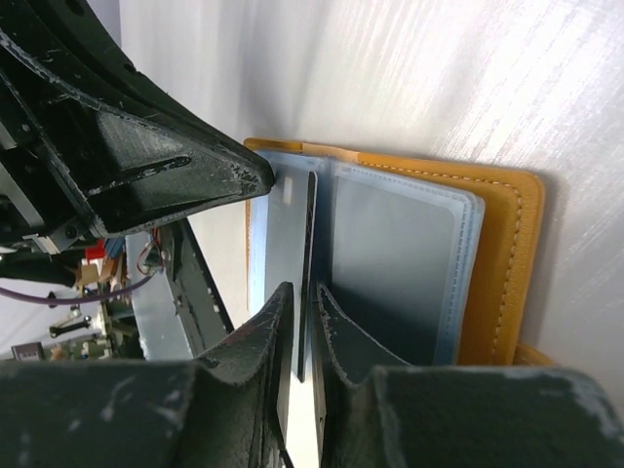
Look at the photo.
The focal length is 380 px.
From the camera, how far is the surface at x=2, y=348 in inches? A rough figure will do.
116
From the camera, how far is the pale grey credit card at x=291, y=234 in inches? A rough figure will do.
6
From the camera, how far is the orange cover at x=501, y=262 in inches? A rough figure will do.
3
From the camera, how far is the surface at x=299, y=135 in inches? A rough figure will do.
7
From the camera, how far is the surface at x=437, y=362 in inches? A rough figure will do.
4
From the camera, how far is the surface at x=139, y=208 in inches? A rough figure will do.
7
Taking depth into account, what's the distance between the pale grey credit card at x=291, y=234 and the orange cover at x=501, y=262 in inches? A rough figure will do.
4
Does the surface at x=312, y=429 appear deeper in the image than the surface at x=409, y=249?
yes
